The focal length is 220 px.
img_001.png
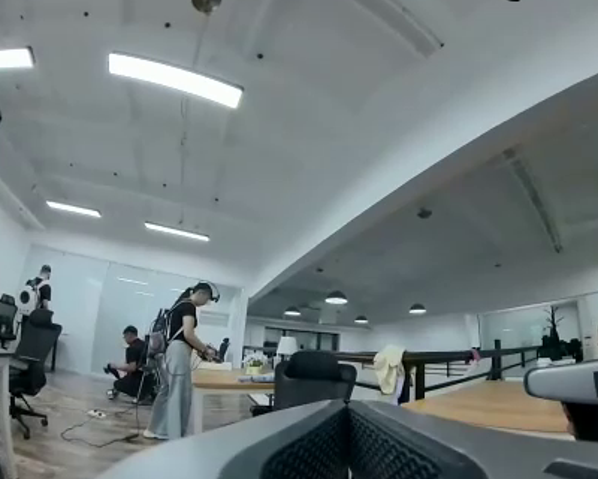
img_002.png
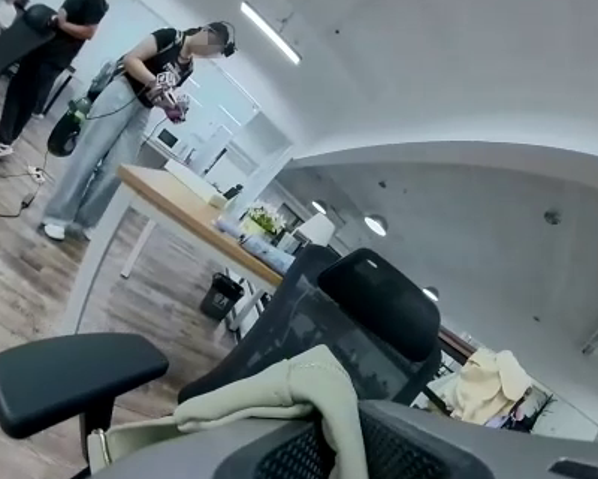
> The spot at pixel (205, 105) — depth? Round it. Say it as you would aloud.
Thirteen feet
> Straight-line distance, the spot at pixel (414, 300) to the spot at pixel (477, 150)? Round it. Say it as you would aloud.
Four feet
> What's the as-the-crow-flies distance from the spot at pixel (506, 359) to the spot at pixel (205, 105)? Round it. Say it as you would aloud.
Sixteen feet
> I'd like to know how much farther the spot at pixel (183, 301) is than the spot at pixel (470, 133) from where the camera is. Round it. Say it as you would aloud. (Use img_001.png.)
Three feet
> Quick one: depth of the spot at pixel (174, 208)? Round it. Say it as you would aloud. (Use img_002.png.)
Two feet
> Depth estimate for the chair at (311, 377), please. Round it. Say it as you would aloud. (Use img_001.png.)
Four feet
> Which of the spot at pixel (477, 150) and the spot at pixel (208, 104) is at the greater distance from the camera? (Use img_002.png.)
The spot at pixel (208, 104)
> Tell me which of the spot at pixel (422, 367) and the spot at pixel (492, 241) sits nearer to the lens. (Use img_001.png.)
The spot at pixel (422, 367)
